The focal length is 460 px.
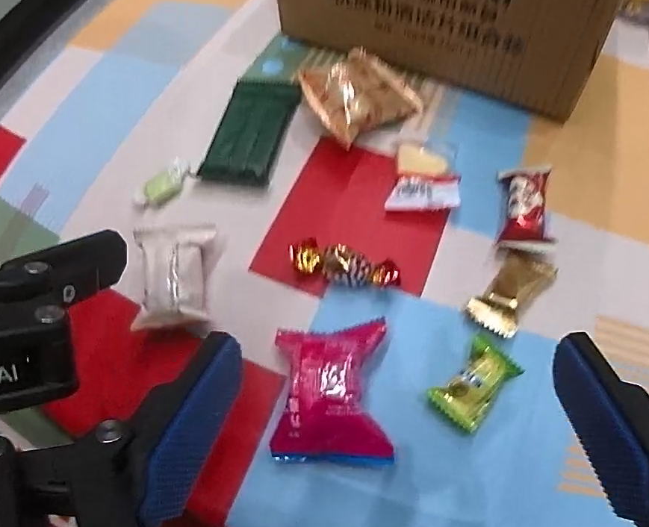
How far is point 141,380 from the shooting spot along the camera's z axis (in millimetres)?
242

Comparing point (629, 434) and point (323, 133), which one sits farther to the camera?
point (323, 133)

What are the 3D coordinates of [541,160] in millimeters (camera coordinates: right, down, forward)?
(144, -67, 277)

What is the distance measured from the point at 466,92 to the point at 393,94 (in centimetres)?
6.3

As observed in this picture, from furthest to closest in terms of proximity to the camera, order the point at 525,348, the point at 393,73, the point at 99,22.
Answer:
the point at 99,22 > the point at 393,73 > the point at 525,348

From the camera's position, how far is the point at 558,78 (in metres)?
0.25

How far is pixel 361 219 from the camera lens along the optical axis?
0.27 meters

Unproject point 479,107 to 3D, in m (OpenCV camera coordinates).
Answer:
(0.108, -0.110, 0.300)

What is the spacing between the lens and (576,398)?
0.310 feet

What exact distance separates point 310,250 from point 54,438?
22.3 centimetres

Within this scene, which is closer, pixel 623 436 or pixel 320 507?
pixel 623 436

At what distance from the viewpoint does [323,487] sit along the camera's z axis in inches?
8.30

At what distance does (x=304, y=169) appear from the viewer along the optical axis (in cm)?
29.0

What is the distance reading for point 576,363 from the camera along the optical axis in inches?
3.77

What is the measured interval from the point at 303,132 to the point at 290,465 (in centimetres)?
20.9

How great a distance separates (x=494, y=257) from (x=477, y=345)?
5.9cm

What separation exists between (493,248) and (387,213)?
0.07 m

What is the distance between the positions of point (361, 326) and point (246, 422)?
79 mm

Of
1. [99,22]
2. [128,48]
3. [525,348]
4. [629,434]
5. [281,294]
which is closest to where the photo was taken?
[629,434]

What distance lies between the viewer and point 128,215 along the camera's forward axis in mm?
290

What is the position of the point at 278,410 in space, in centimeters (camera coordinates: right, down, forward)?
(-2.5, 7.6, 23.0)

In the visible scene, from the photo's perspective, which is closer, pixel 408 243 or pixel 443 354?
pixel 443 354

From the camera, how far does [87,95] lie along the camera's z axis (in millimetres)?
348
